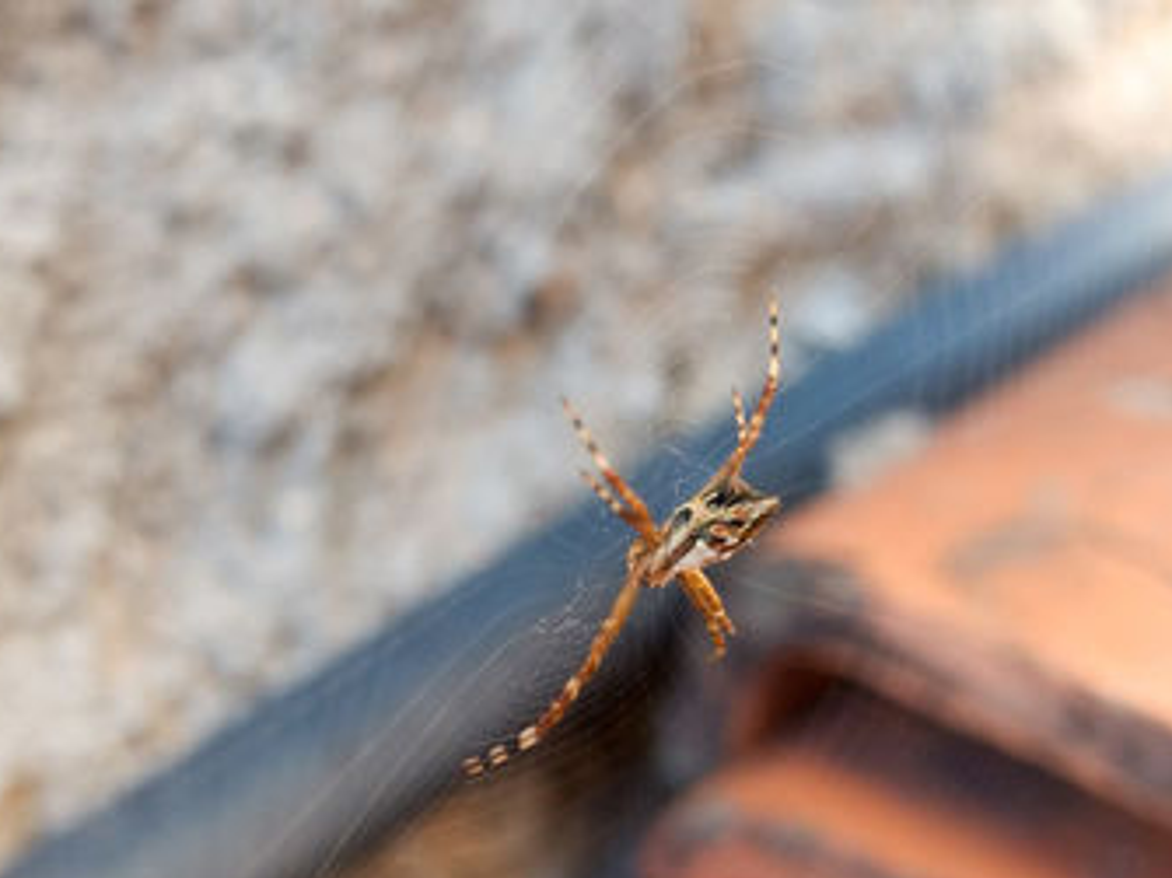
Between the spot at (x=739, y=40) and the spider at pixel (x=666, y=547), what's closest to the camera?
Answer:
spider at pixel (x=666, y=547)
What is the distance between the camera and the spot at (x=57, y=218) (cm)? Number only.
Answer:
18.9
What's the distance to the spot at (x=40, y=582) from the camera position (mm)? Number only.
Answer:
199
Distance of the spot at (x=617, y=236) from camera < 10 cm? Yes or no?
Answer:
No
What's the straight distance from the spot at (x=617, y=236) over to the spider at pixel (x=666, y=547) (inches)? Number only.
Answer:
1.8
